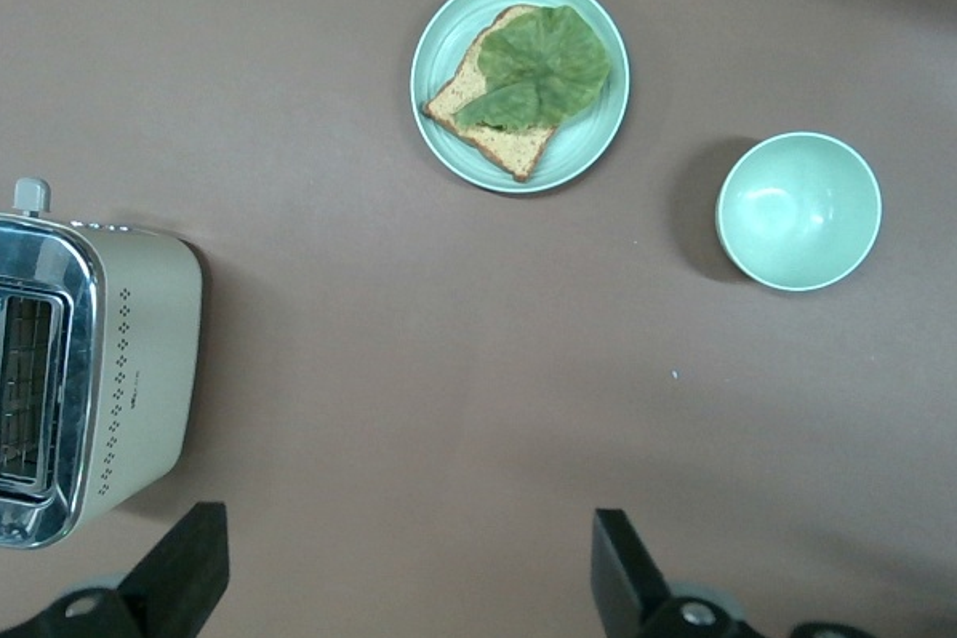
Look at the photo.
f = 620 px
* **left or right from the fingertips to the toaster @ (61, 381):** Left
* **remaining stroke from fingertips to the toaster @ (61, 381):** 0.292 meters
